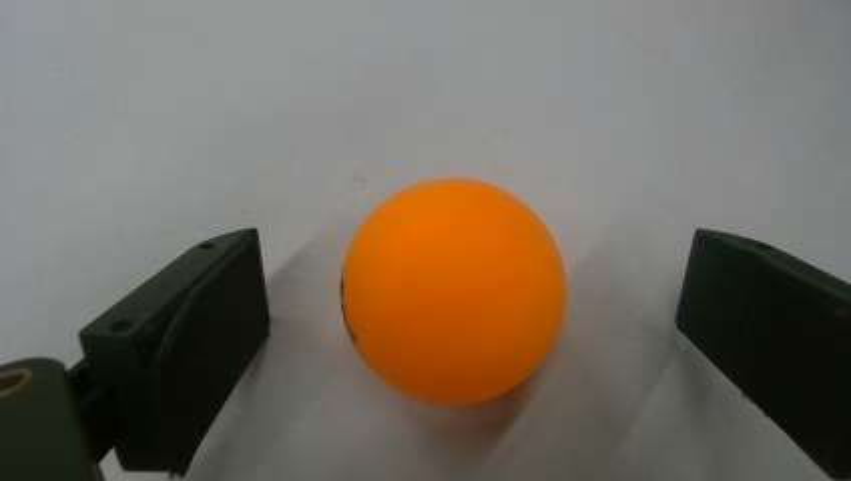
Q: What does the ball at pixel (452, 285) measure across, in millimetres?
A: about 37 millimetres
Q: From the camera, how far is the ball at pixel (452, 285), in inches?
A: about 2.7 inches
